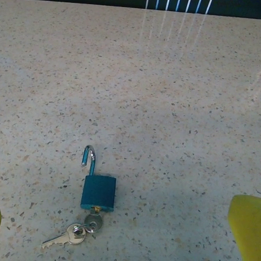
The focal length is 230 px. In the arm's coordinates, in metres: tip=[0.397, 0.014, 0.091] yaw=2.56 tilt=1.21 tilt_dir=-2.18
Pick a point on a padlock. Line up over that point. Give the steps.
Padlock: at (97, 191)
Spot straight below the gripper: (103, 256)
Gap right in the image ~ -0.006 m
Gap up in the image ~ 0.040 m
Image right, in the arm's axes = (cos(yaw), sin(yaw)) = (cos(2.56), sin(2.56)) = (-0.836, 0.549)
Image up, in the arm's axes = (-sin(yaw), cos(yaw)) = (-0.549, -0.836)
Move = gap right * image right + gap up * image up = -0.006 * (-0.836, 0.549) + 0.040 * (-0.549, -0.836) = (-0.017, -0.037) m
New position = tip + move = (0.397, 0.014) + (-0.017, -0.037) = (0.380, -0.023) m
Distance to move = sqrt((-0.017)**2 + (-0.037)**2) = 0.041 m
Lined up to begin with (within 0.02 m)? 0.041 >= 0.02, so no
